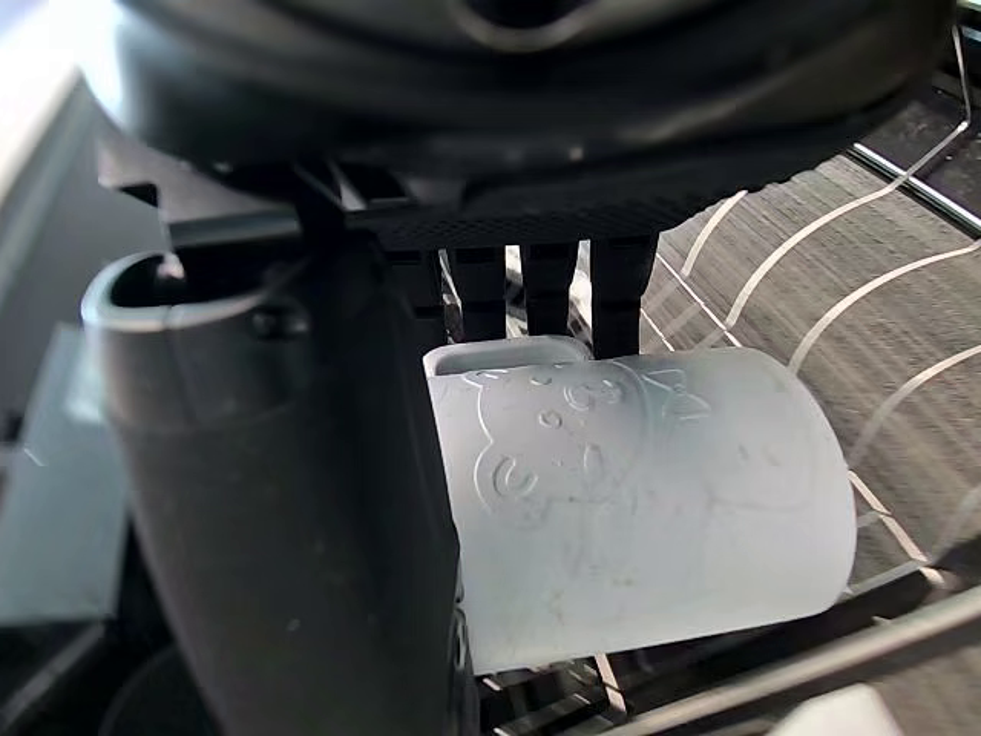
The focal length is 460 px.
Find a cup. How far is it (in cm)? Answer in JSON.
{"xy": [646, 506], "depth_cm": 8.9}
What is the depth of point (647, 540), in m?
0.087
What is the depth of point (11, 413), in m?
0.169
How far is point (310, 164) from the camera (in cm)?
4.9
